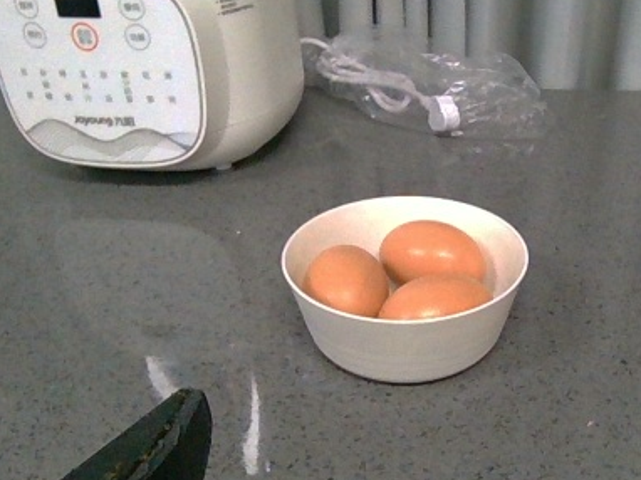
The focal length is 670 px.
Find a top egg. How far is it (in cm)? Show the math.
Position in the image: (418, 249)
Opposite edges: (379, 252), (480, 250)
Apparent span = sqrt((480 - 379)^2 + (252 - 250)^2) = 101 px
Real span: about 5.3 cm
Distance = focal length * real span / apparent span = 670 * 5.3 / 101 = 35.2 cm
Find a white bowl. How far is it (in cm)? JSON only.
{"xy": [403, 351], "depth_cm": 28.8}
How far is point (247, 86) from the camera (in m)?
0.48
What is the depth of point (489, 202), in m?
0.48
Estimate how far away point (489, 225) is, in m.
0.35
